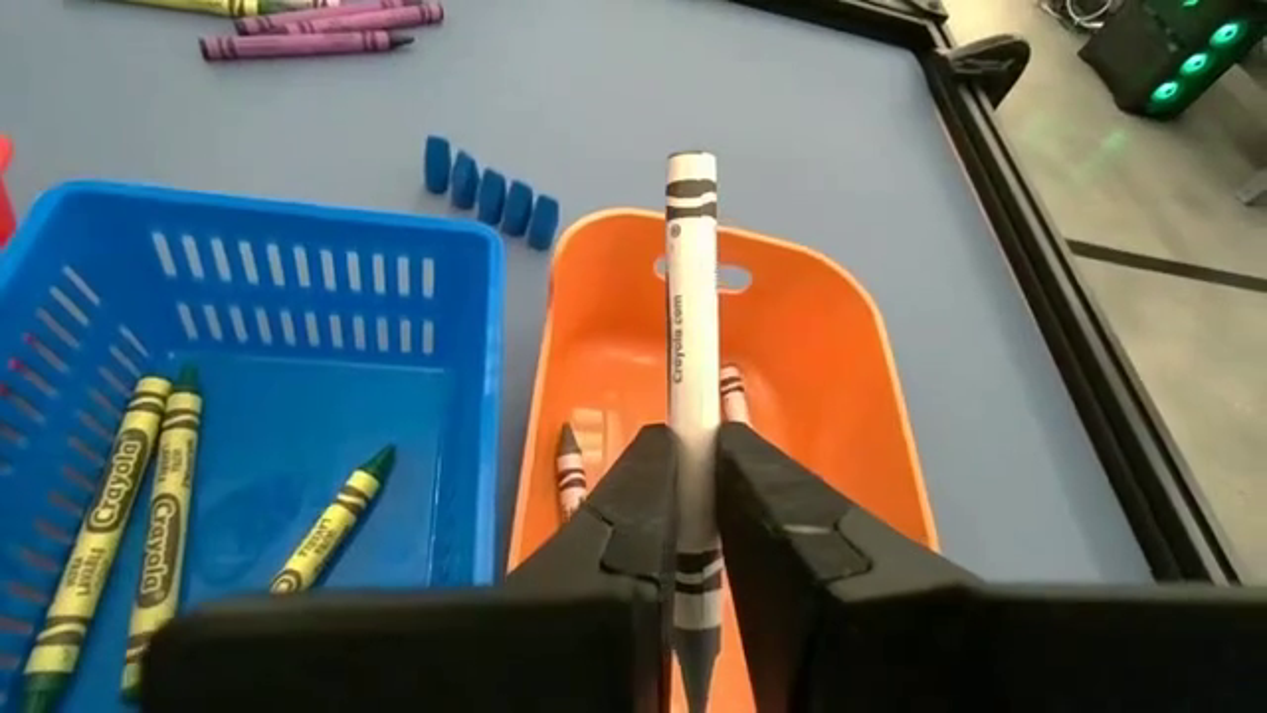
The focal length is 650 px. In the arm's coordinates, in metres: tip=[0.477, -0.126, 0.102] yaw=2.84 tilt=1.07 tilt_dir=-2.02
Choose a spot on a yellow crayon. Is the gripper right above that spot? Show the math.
Yellow crayon: pixel (54, 654)
Going straight down, the gripper lands at: (582, 633)
Error right in the picture ≈ -0.122 m
Error up in the picture ≈ -0.016 m
Picture right, in the arm's axes = (cos(yaw), sin(yaw)) = (cos(2.84), sin(2.84)) = (-0.955, 0.297)
Picture up, in the arm's axes = (-sin(yaw), cos(yaw)) = (-0.297, -0.955)
Move = error right * picture right + error up * picture up = -0.122 * (-0.955, 0.297) + (-0.016) * (-0.297, -0.955) = (0.121, -0.021) m
Goal = tip + move = (0.477, -0.126) + (0.121, -0.021) = (0.598, -0.147) m
Length of the move = sqrt(0.121^2 + (-0.021)^2) = 0.123 m
Lined up (within 0.02 m)? 0.123 >= 0.02, so no
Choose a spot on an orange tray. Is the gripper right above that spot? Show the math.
Orange tray: pixel (802, 329)
Going straight down, the gripper lands at: (582, 633)
Error right in the picture ≈ 0.064 m
Error up in the picture ≈ 0.094 m
Picture right, in the arm's axes = (cos(yaw), sin(yaw)) = (cos(2.84), sin(2.84)) = (-0.955, 0.297)
Picture up, in the arm's axes = (-sin(yaw), cos(yaw)) = (-0.297, -0.955)
Move = error right * picture right + error up * picture up = 0.064 * (-0.955, 0.297) + 0.094 * (-0.297, -0.955) = (-0.089, -0.071) m
Goal = tip + move = (0.477, -0.126) + (-0.089, -0.071) = (0.388, -0.197) m
Length of the move = sqrt((-0.089)^2 + (-0.071)^2) = 0.114 m
Lined up (within 0.02 m)? 0.114 >= 0.02, so no
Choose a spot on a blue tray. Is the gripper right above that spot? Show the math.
Blue tray: pixel (327, 305)
Going straight down, the gripper lands at: (582, 633)
Error right in the picture ≈ -0.090 m
Error up in the picture ≈ 0.081 m
Picture right, in the arm's axes = (cos(yaw), sin(yaw)) = (cos(2.84), sin(2.84)) = (-0.955, 0.297)
Picture up, in the arm's axes = (-sin(yaw), cos(yaw)) = (-0.297, -0.955)
Move = error right * picture right + error up * picture up = -0.090 * (-0.955, 0.297) + 0.081 * (-0.297, -0.955) = (0.062, -0.104) m
Goal = tip + move = (0.477, -0.126) + (0.062, -0.104) = (0.539, -0.230) m
Length of the move = sqrt(0.062^2 + (-0.104)^2) = 0.121 m
Lined up (within 0.02 m)? 0.121 >= 0.02, so no
